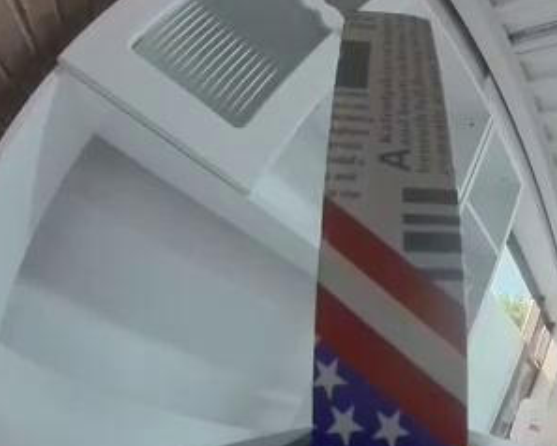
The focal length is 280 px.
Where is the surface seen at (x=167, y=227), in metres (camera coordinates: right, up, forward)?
(-0.236, -0.005, 0.631)

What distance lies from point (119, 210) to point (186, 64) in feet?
1.110

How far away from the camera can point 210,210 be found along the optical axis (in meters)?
0.668

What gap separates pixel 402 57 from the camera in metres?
0.112

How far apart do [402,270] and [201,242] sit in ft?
2.037

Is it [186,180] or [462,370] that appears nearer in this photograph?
[462,370]

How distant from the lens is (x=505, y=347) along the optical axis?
6.390 feet

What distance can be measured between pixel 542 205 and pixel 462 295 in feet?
8.019

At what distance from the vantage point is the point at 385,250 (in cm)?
7.8

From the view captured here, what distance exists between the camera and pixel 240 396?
0.669 metres

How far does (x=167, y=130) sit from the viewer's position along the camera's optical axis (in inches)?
14.01

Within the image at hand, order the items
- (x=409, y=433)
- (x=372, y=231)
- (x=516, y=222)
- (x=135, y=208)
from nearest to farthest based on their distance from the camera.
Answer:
(x=409, y=433), (x=372, y=231), (x=135, y=208), (x=516, y=222)

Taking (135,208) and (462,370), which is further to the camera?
(135,208)

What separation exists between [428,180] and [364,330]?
5.3cm

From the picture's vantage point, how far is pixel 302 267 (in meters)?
0.714

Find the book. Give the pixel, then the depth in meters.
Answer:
(389,379), 0.063 meters

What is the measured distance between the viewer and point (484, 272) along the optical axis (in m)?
0.669

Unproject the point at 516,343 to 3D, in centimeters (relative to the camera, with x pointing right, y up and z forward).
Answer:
(247.2, -120.5, 208.2)
